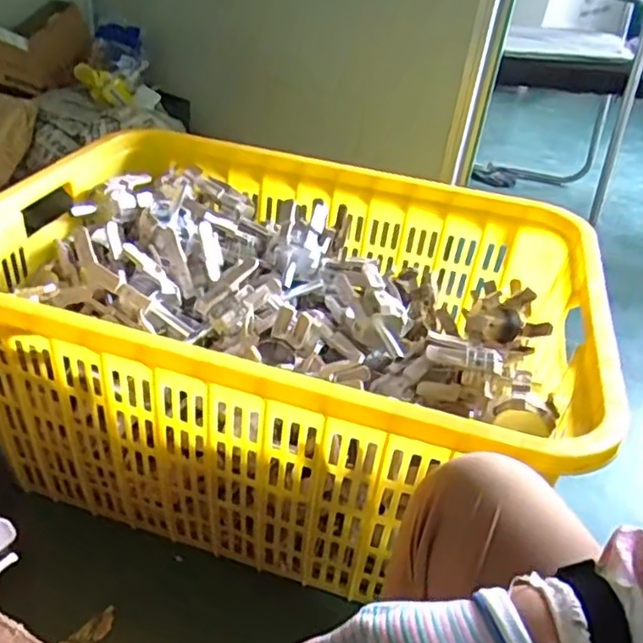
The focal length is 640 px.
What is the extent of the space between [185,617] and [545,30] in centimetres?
185.9

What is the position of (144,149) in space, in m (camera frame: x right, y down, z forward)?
(-0.312, -0.302, 1.113)

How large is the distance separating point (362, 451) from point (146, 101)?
4.411 ft

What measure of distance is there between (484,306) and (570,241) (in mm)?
181

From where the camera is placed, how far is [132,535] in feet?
2.902

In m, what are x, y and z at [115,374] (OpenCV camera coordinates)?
(-0.234, 0.060, 0.710)

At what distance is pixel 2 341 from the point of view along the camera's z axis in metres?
0.728

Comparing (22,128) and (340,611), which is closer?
(340,611)

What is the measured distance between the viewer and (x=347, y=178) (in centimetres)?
105.6

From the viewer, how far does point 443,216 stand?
1.041 meters

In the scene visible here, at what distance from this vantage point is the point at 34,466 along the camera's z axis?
2.841ft

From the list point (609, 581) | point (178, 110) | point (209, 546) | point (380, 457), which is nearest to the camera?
point (609, 581)

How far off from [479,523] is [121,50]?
5.382 feet

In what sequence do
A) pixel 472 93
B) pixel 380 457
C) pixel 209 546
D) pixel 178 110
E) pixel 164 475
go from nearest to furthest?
pixel 380 457 → pixel 164 475 → pixel 209 546 → pixel 178 110 → pixel 472 93

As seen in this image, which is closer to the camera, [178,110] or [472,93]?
[178,110]

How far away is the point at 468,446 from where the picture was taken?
57.0 cm

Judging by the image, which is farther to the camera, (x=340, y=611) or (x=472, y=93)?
(x=472, y=93)

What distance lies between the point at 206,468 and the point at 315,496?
13.9 centimetres

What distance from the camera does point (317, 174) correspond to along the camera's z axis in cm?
106.7

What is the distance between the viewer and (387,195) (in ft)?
3.466

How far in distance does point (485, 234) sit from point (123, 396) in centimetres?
62.0

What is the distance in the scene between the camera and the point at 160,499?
2.692 feet

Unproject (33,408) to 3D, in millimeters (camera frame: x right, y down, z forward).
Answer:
(-364, 110, 783)
